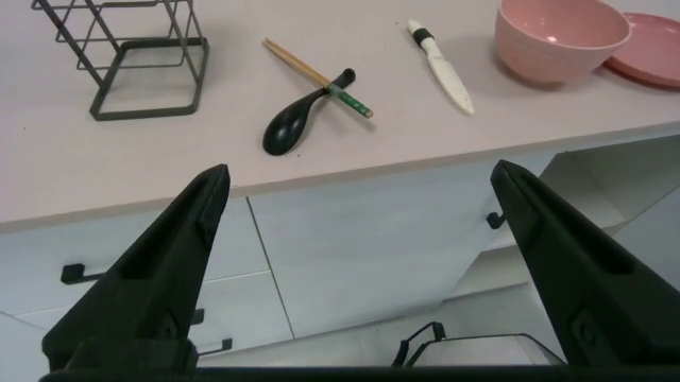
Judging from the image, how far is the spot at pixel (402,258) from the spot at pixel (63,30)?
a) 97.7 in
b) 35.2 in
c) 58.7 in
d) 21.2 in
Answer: d) 21.2 in
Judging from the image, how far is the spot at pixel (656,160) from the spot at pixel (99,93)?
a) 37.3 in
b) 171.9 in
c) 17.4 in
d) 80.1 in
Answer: a) 37.3 in
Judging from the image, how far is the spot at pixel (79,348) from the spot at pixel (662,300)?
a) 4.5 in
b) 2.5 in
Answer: a) 4.5 in
